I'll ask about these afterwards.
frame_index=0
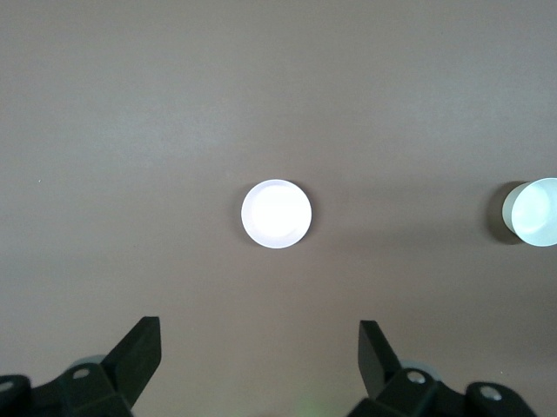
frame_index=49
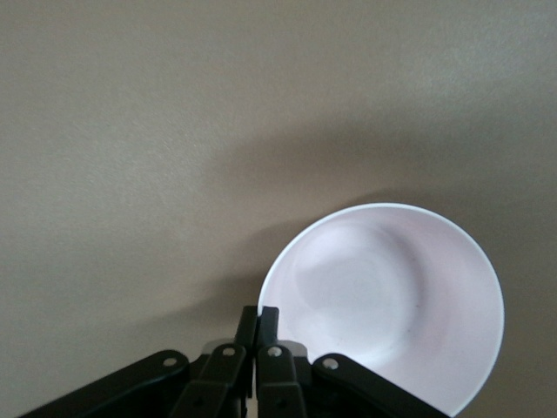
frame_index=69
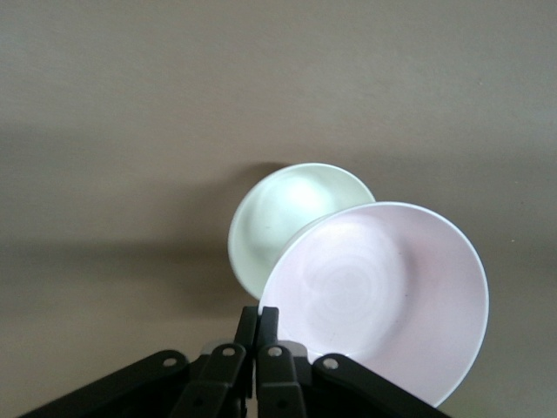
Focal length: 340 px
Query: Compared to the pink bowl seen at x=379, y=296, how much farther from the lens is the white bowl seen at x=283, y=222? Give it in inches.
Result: 2.9 inches
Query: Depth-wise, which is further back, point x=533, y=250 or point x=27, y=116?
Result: point x=533, y=250
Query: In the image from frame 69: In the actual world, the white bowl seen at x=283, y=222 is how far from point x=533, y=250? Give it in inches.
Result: 11.0 inches
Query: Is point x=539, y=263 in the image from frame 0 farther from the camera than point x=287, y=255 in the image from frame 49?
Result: yes
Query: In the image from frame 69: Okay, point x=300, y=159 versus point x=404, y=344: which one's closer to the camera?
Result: point x=404, y=344
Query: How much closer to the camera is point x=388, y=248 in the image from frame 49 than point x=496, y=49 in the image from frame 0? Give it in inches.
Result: 15.1 inches
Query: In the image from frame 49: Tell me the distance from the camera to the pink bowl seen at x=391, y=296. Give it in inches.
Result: 7.6 inches
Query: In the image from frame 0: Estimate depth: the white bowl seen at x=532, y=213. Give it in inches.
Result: 23.3 inches
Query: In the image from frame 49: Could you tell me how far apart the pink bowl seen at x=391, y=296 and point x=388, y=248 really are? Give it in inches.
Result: 1.2 inches
